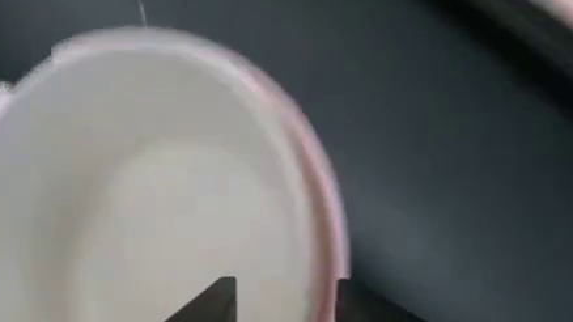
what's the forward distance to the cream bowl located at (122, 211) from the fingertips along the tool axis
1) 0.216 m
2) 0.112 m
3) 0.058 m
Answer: 2)
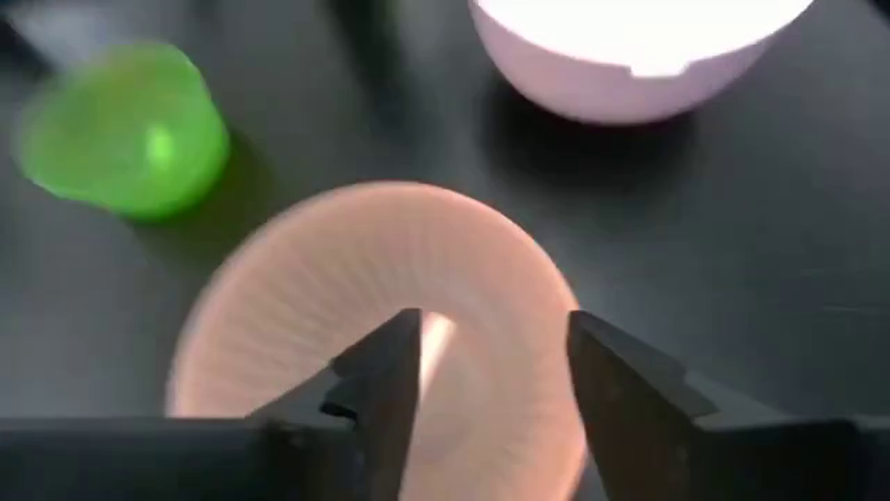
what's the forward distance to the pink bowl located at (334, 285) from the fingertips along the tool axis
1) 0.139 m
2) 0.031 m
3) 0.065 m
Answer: 1)
